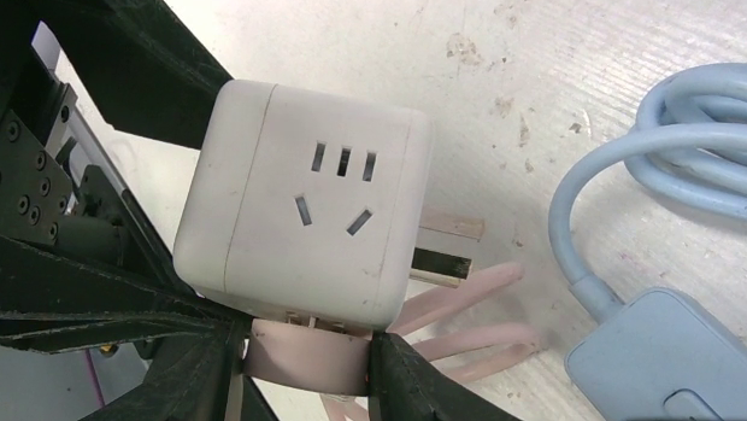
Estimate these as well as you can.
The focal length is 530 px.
Tell me if the white cube socket at 301,212 would slide into a 4 centimetres opening without touching the sides. -> no
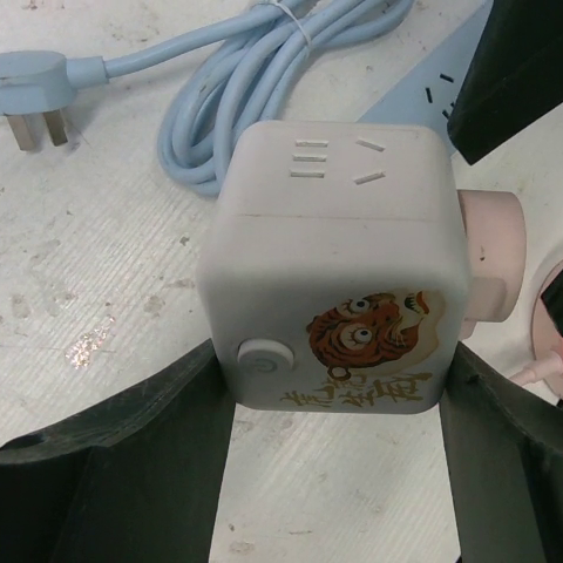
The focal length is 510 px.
Tell me if the white rounded plastic cube socket at 334,280 would slide into a 10 centimetres opening without touching the sides. -> yes
